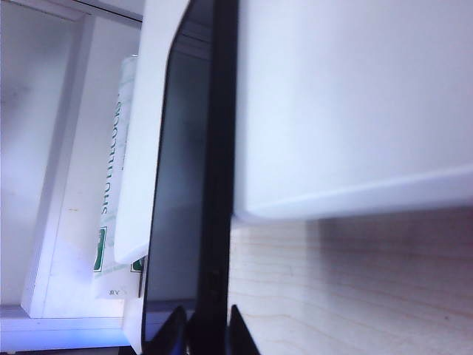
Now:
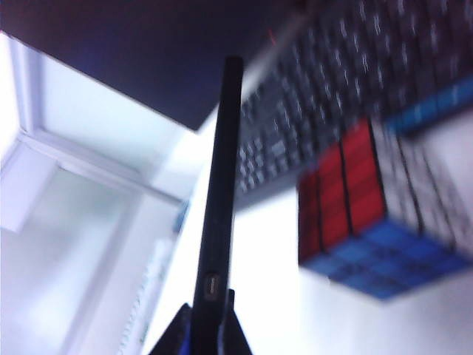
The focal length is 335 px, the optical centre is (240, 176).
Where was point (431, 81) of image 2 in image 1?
out of view
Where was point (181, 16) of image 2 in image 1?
out of view
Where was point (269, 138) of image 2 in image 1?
out of view
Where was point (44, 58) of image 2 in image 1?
out of view
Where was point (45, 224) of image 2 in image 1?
out of view
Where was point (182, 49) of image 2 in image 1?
out of view
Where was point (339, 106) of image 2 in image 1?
out of view
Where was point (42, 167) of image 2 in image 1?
out of view
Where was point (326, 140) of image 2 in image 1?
out of view
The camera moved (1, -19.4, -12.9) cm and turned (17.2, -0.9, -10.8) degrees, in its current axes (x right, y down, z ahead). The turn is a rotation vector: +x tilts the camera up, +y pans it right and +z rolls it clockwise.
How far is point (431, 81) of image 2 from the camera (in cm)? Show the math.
In image 1: out of view, so can't triangulate
Depth by eye: about 18.7 cm
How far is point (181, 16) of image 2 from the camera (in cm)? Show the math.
In image 1: out of view, so can't triangulate
Depth by eye: about 30.5 cm
